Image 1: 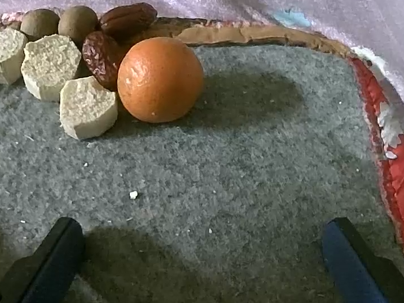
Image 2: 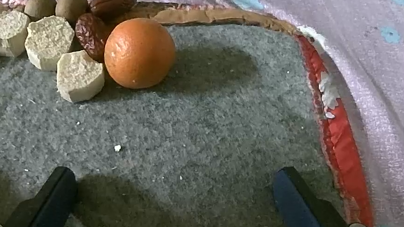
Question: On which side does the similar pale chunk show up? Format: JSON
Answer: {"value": "left"}

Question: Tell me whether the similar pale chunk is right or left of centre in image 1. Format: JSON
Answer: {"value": "left"}

